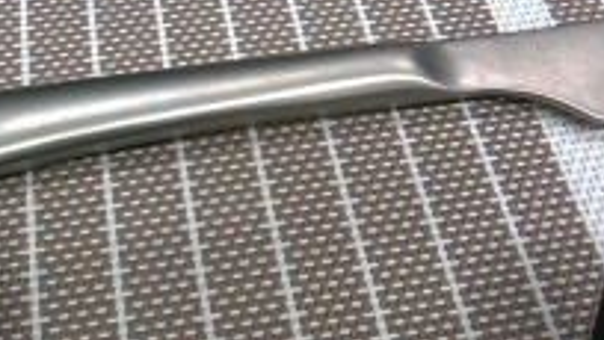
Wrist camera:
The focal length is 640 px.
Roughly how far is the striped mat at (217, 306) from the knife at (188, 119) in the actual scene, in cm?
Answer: Approximately 3.2 cm.
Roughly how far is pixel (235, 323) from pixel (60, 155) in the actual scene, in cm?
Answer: Approximately 4.0 cm.
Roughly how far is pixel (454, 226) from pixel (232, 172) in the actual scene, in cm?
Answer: Approximately 3.7 cm.
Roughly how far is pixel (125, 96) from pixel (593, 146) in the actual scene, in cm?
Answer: Approximately 8.1 cm.
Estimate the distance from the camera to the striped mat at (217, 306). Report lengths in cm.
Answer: Approximately 9.7 cm.
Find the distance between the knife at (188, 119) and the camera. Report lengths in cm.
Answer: Approximately 10.7 cm.
